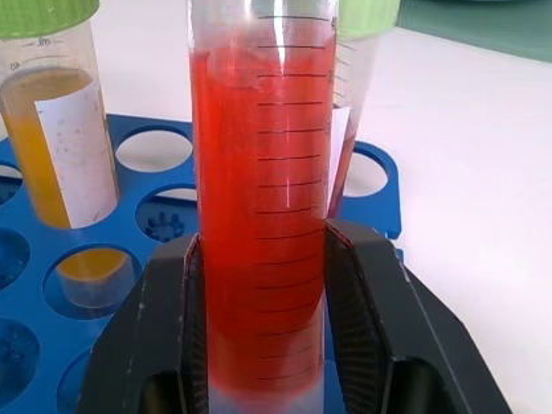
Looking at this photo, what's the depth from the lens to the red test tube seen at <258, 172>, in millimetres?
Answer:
~95 millimetres
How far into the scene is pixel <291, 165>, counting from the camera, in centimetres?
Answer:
~9.7 centimetres
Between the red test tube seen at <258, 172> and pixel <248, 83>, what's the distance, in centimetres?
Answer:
~1.6 centimetres
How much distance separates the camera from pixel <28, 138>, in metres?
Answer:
~0.134 metres
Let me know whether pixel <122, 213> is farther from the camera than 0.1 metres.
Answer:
yes
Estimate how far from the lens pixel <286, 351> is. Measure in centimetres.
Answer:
~10.6 centimetres
